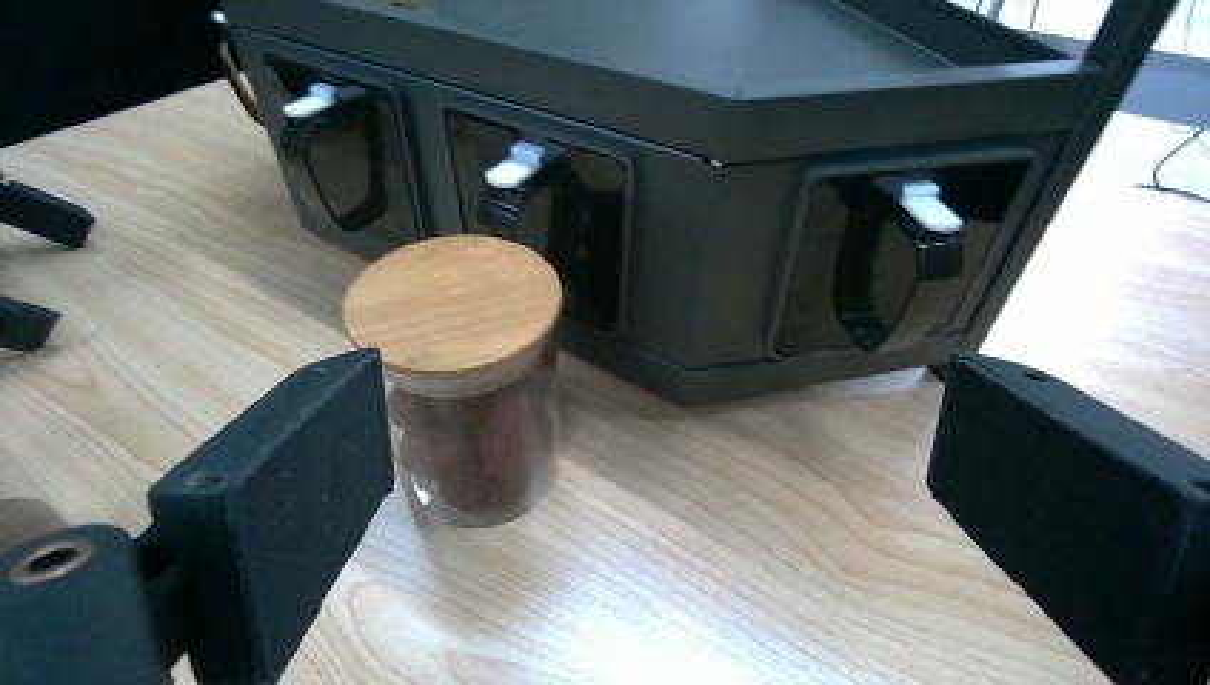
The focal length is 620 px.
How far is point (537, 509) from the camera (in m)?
0.20
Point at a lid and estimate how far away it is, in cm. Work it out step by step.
Position in the image: (455, 303)
Opposite edges: (343, 315), (557, 315)
Apparent span = 557 − 343 = 214 px
Real span ≈ 5.6 cm
Distance from the camera = focal length × real span ÷ apparent span = 620 × 5.6 ÷ 214 = 16.2 cm
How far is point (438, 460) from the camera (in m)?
0.17
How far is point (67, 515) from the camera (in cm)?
19.8
